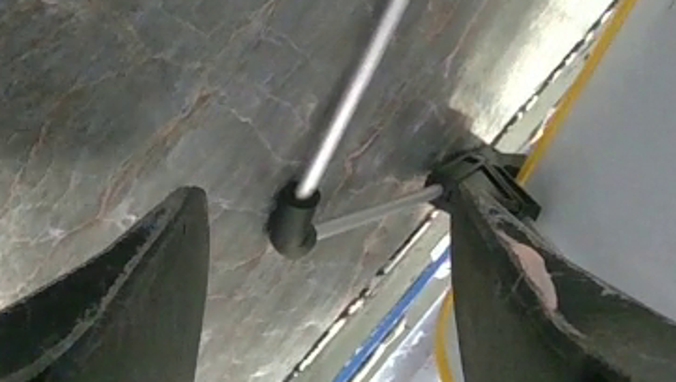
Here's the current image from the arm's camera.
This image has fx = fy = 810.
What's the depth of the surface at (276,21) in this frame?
159 mm
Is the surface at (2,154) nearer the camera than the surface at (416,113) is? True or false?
true
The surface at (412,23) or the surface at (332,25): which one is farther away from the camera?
the surface at (412,23)
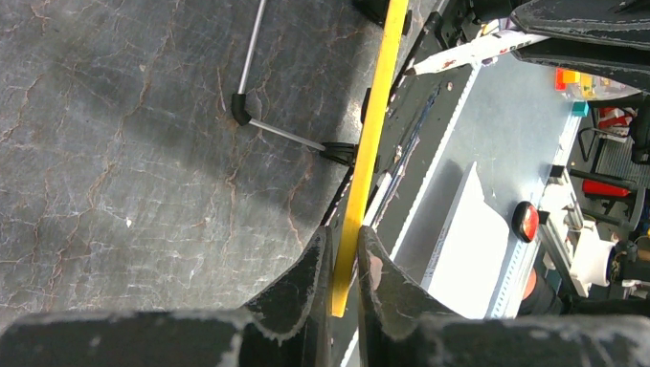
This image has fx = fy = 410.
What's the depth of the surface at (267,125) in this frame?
358 mm
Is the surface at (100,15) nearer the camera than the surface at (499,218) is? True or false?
true
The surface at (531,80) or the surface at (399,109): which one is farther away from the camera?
the surface at (531,80)
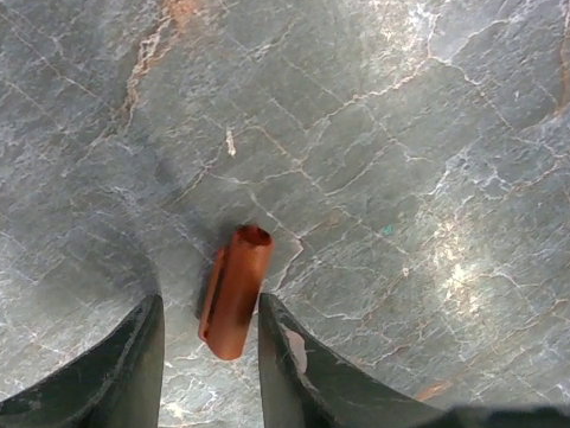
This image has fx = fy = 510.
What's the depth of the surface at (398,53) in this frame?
127 mm
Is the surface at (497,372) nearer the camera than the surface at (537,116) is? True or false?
false
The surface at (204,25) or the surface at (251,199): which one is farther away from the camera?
the surface at (251,199)
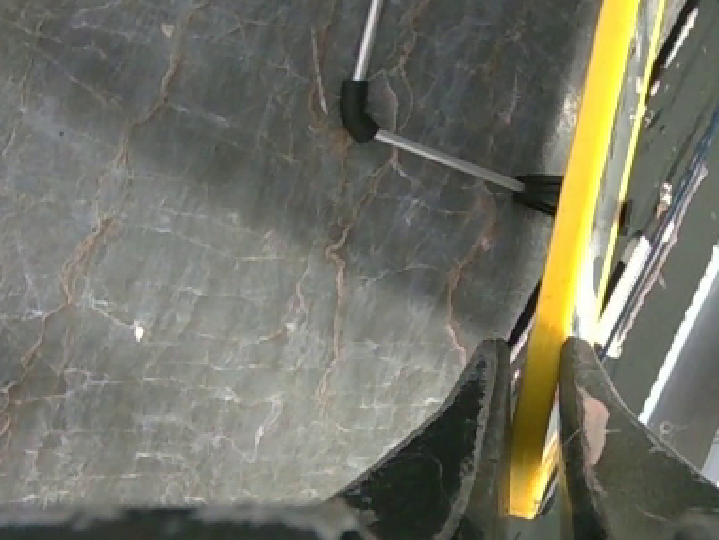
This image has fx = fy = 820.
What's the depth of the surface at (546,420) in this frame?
101 mm
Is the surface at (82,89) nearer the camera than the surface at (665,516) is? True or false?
false
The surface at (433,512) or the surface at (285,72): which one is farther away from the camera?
the surface at (285,72)
